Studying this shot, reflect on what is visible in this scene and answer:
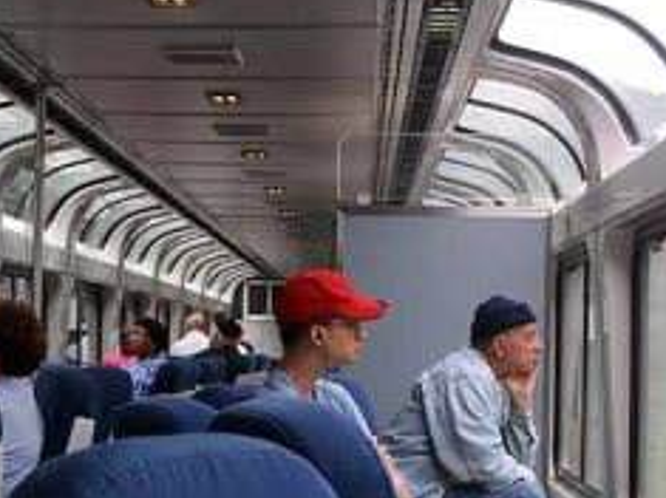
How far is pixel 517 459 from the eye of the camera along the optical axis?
5347 mm

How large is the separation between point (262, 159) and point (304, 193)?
2392mm

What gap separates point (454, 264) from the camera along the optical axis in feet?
25.7

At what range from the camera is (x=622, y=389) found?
332 inches

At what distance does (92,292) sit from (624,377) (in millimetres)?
10206

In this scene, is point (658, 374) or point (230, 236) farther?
point (230, 236)

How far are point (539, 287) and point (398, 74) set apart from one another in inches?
60.2

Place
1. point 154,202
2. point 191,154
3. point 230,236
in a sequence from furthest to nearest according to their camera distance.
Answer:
point 230,236
point 154,202
point 191,154

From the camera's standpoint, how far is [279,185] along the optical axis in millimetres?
13398

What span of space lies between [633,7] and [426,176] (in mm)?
5786

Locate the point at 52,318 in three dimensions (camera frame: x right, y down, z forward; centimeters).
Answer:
(-304, 75, 1381)

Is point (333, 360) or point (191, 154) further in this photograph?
point (191, 154)

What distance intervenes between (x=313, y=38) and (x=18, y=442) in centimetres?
283

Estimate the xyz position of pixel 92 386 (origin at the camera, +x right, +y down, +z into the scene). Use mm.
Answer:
(-1174, 668, 6221)

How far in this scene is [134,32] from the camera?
6872mm

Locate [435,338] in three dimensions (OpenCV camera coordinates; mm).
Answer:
(588, 531, 7774)

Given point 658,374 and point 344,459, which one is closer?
point 344,459

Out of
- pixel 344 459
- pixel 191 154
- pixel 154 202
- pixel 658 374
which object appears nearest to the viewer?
pixel 344 459

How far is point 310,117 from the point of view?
9.45 m

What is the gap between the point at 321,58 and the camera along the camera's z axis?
7.47m

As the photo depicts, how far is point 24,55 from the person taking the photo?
740 cm

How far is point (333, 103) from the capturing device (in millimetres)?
8887

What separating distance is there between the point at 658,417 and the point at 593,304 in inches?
30.1
